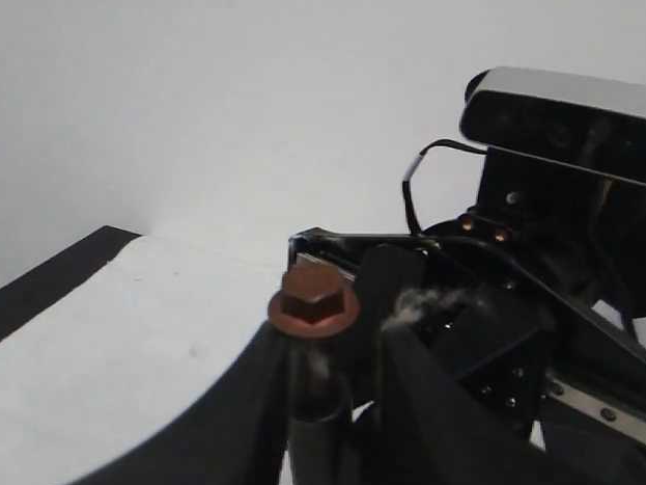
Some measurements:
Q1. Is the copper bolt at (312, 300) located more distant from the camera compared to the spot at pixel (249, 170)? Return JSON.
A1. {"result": false}

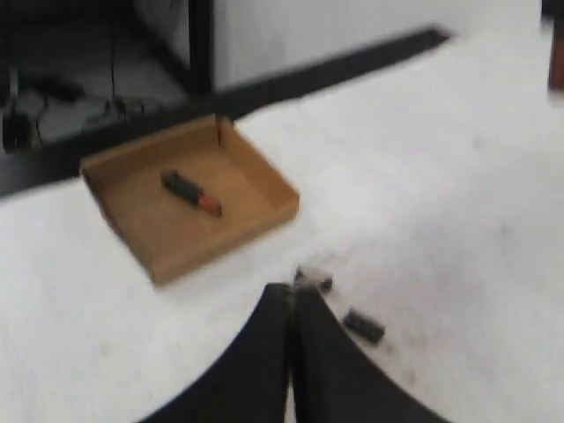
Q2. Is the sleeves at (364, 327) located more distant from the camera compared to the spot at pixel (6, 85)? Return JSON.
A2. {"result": false}

